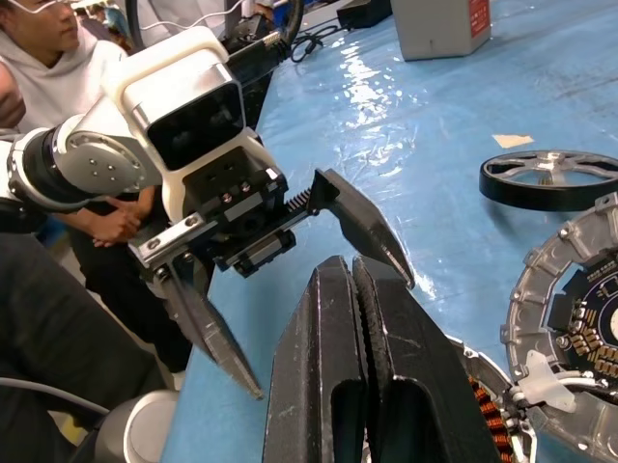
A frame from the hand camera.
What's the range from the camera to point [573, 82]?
About 370 mm
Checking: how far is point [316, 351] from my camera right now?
About 64 mm
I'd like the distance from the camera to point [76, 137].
About 242 mm
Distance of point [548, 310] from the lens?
About 151 mm
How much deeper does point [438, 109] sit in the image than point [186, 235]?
About 249 mm
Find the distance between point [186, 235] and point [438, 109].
About 354 mm
